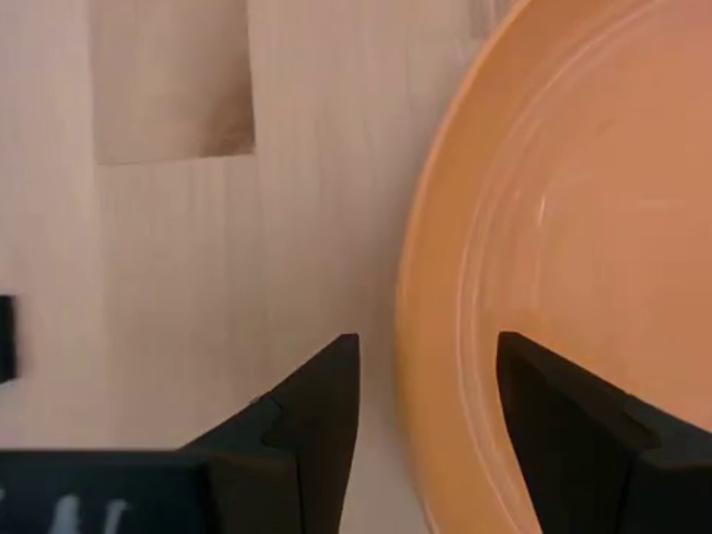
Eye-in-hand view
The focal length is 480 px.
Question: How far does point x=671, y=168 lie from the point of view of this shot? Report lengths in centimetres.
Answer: 13.4

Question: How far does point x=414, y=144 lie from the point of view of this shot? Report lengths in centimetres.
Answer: 14.2

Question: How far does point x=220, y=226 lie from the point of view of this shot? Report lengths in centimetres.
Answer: 14.0

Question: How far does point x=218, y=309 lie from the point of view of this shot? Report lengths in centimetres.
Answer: 13.9

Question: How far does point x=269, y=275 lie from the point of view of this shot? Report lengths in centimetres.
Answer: 14.0

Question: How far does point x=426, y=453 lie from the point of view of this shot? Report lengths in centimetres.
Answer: 12.6

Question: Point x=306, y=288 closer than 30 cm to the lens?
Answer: Yes.

